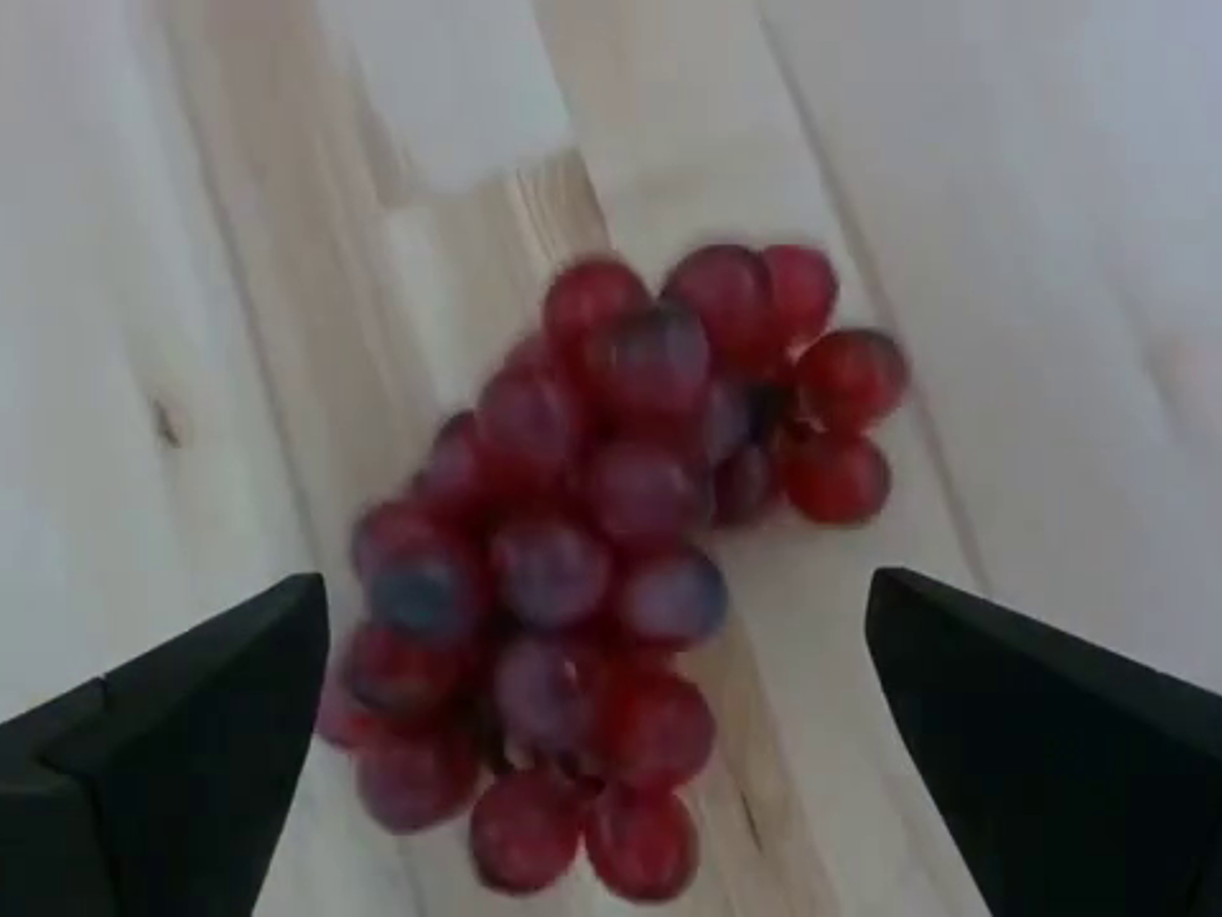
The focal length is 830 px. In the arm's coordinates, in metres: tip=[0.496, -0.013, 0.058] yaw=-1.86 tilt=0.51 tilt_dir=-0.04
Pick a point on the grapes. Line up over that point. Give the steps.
Grapes: at (604, 599)
Spot straight below the gripper: (601, 608)
Gap right in the image ≈ 0.001 m
Gap up in the image ≈ 0.001 m
Image right, in the arm's axes = (cos(yaw), sin(yaw)) = (cos(-1.86), sin(-1.86)) = (-0.285, -0.958)
Image up, in the arm's axes = (-sin(yaw), cos(yaw)) = (0.958, -0.285)
Move = gap right × image right + gap up × image up = 0.001 × (-0.285, -0.958) + 0.001 × (0.958, -0.285) = (0.001, -0.001) m
Target = tip + move = (0.496, -0.013) + (0.001, -0.001) = (0.497, -0.014) m
Length of the move = √(0.001² + (-0.001)²) = 0.001 m
Already lined up (within 0.02 m)? 0.001 < 0.02, so yes
